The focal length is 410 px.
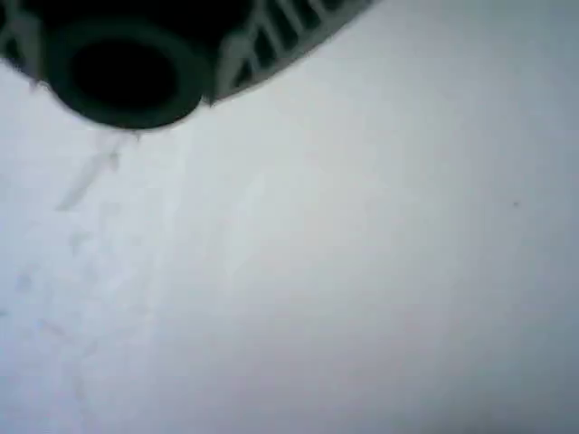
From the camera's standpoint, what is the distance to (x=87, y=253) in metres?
0.239

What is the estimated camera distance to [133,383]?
0.818 feet

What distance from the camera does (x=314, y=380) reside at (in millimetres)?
246

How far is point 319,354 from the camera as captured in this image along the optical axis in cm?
24.4

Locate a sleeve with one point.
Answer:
(122, 76)

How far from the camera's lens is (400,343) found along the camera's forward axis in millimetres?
243

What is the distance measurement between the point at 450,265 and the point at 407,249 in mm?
27

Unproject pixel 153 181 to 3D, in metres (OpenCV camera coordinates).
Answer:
(-0.074, -0.017, 0.233)

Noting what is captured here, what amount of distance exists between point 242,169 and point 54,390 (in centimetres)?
17.8

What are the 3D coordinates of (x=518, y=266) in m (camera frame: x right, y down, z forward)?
(0.134, 0.032, 0.235)

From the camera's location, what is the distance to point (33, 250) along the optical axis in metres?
0.239

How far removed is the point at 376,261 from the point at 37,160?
0.200 metres

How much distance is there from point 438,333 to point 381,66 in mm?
155

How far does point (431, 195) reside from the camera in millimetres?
230

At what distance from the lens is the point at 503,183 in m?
0.229
